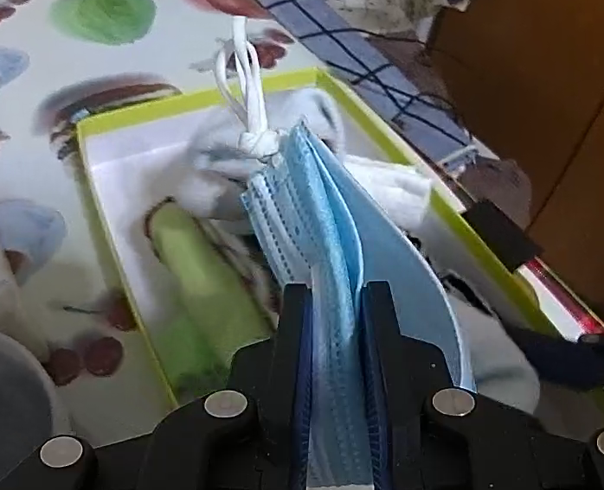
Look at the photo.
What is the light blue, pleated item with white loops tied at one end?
A disposable face mask
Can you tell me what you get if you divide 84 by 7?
Dividing 84 by 7 gives 12.
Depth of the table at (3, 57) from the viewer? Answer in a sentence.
By my estimate, the table at (3, 57) is 0.335 m from the camera.
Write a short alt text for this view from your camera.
Gripper holding a blue face mask over an open box
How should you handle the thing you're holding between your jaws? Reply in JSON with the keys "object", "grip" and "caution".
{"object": "blue disposable face mask", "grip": "gentle but secure, on the folded body", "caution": "keep the ear loops from snagging and avoid tearing the thin fabric"}
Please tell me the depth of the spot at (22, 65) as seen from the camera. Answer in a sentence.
The camera sees the spot at (22, 65) at a depth of 0.332 m.
